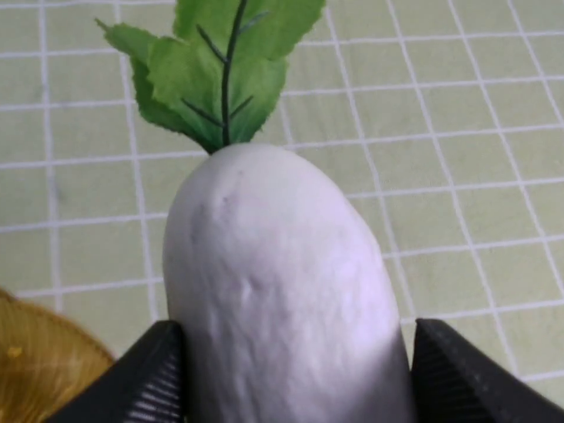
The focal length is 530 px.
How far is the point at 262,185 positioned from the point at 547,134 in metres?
0.32

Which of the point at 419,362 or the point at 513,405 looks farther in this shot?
the point at 419,362

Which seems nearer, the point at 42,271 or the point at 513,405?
the point at 513,405

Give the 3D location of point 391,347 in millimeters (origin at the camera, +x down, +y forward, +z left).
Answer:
(26, 101, -21)

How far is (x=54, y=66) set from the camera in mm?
334

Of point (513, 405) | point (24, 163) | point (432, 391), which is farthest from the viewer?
point (24, 163)

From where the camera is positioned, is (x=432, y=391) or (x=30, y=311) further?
(x=30, y=311)

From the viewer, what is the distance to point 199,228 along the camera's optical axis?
10.0 cm

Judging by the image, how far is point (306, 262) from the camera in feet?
0.31

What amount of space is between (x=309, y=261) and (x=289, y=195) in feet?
0.05

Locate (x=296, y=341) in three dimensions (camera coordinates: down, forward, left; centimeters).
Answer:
(2.2, 9.0, -0.2)

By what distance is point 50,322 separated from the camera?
9.56 inches

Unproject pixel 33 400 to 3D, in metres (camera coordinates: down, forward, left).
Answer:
(0.089, 0.252, 0.117)

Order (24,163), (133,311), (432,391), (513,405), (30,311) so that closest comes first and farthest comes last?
(513,405) → (432,391) → (30,311) → (133,311) → (24,163)

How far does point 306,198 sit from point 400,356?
1.42 inches

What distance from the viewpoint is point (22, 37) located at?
34.0 centimetres

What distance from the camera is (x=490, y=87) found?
37.4cm

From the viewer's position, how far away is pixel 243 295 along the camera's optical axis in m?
0.09

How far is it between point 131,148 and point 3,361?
0.14m

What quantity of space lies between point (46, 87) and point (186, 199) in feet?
0.87

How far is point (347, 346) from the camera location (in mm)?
93

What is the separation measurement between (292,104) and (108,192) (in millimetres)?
128

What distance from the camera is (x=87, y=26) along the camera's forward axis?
0.35m
